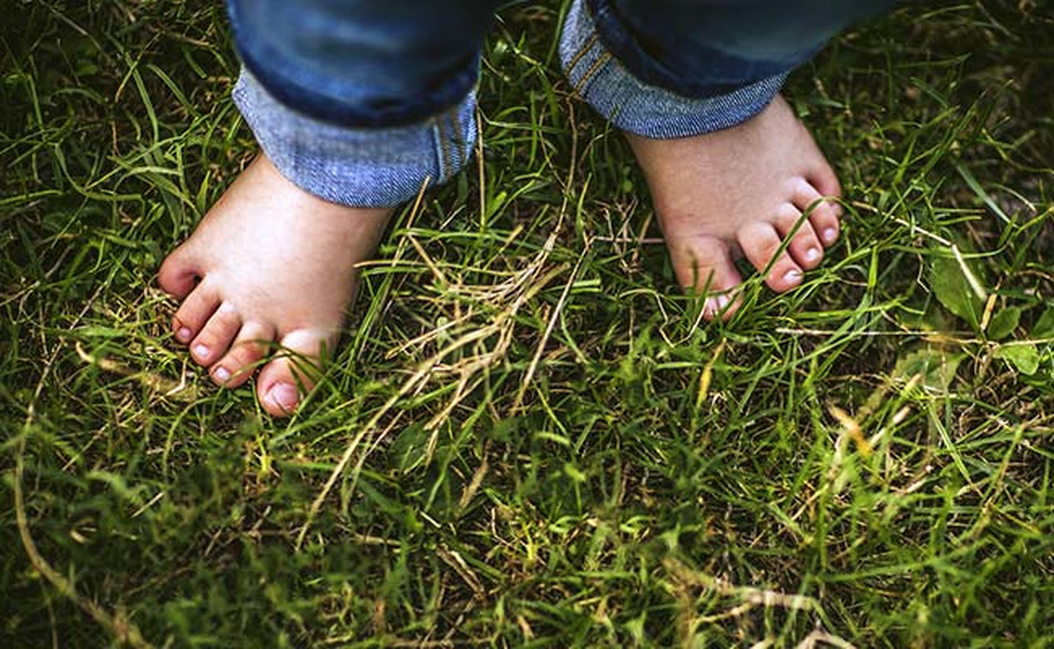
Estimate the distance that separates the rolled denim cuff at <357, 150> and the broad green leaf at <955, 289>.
23 centimetres.

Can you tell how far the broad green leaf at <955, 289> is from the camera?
55 centimetres.

